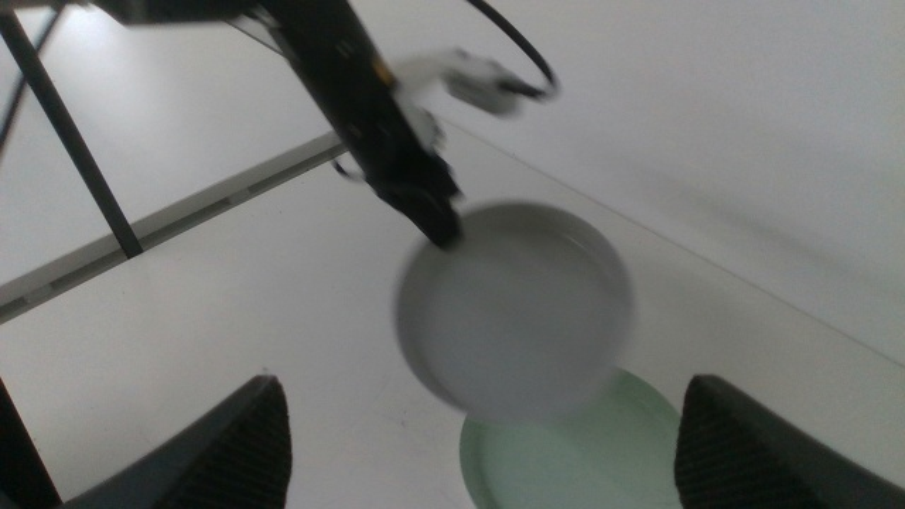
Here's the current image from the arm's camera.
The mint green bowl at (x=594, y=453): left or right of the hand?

Right

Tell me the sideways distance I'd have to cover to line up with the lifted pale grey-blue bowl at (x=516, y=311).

1.4 in right

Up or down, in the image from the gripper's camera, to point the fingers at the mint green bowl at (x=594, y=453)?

Down

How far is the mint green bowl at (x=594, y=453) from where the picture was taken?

Around 20.2 in

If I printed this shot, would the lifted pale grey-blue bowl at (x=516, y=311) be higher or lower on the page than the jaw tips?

Higher

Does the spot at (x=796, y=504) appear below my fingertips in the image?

Yes

